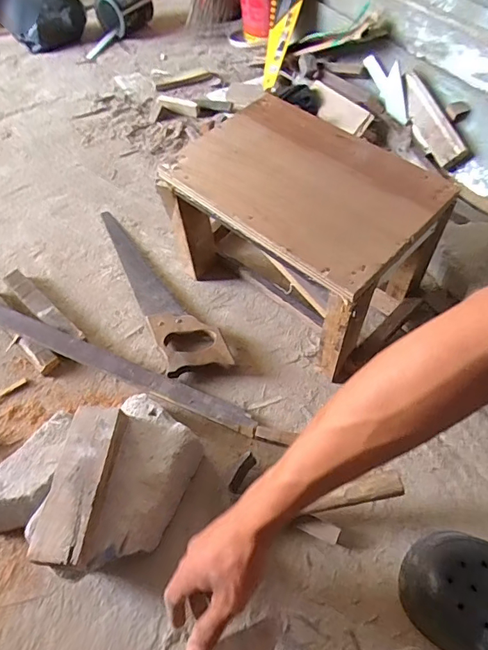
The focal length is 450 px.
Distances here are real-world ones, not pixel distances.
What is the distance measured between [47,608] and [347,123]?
965 millimetres

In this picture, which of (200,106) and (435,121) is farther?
(200,106)

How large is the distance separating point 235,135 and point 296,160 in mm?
99

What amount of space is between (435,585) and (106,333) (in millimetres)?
544

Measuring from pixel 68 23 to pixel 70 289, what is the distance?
871 millimetres

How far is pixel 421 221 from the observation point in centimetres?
52.7

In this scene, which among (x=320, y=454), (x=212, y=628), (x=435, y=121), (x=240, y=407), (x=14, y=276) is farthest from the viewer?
(x=435, y=121)

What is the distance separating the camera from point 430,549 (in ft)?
1.548

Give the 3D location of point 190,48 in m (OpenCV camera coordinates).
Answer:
(-0.139, -0.719, 1.181)

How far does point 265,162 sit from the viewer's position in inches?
23.31

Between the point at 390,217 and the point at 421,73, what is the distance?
0.549 meters

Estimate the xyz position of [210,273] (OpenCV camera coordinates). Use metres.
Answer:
(-0.056, -0.086, 0.759)

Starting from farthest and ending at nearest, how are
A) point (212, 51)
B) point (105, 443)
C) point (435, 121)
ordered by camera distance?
point (212, 51), point (435, 121), point (105, 443)

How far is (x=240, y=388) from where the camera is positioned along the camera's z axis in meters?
0.651

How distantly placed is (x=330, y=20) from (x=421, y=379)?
1048mm

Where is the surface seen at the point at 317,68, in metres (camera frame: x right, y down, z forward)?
(0.158, -0.548, 0.968)

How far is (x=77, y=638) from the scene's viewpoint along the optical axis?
0.492 m

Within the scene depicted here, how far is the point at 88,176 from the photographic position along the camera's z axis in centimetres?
93.4

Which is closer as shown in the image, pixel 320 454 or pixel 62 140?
pixel 320 454

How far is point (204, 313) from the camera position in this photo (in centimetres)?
72.4

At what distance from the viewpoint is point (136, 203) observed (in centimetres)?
88.4

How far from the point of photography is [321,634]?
0.486 m

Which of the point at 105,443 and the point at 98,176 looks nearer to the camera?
the point at 105,443
